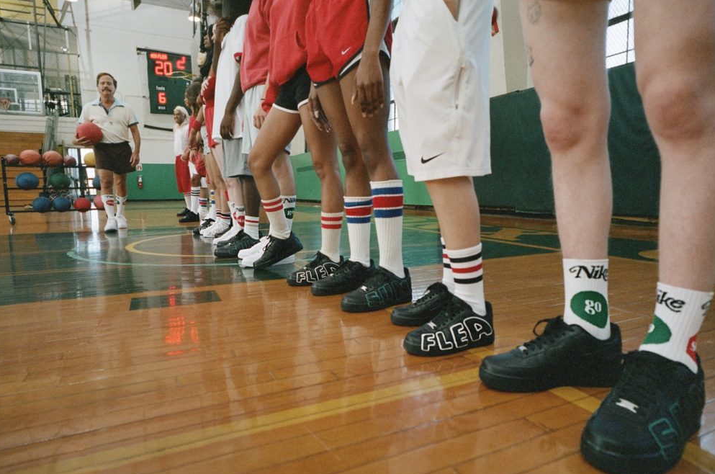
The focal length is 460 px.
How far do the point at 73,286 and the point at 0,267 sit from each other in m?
0.98

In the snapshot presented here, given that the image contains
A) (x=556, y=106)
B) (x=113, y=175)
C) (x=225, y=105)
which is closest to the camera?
(x=556, y=106)

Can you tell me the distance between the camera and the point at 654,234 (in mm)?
3852

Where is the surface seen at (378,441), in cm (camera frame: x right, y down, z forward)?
(3, 34, 77)

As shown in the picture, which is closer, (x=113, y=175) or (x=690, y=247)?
(x=690, y=247)

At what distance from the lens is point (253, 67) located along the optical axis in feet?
8.62

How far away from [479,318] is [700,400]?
54 centimetres

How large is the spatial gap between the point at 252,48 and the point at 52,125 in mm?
12901

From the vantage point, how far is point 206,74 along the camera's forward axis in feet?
14.7

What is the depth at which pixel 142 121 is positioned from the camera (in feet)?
46.8

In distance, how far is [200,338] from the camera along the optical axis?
1.36 meters

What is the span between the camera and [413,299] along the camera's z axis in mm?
1834

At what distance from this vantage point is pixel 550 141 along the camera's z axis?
936mm

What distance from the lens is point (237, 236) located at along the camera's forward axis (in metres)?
3.26

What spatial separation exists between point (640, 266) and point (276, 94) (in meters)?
2.02

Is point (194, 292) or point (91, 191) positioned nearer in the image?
point (194, 292)

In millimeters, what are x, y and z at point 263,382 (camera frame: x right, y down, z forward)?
(-209, 323, 1026)

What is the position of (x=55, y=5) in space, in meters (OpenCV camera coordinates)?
(-9.32, -7.13, 14.35)

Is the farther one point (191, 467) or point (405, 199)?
point (405, 199)

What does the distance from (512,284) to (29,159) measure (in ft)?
25.7

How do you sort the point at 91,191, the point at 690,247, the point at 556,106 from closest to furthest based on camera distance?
1. the point at 690,247
2. the point at 556,106
3. the point at 91,191

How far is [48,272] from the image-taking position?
8.40 feet

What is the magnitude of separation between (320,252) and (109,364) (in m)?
1.12
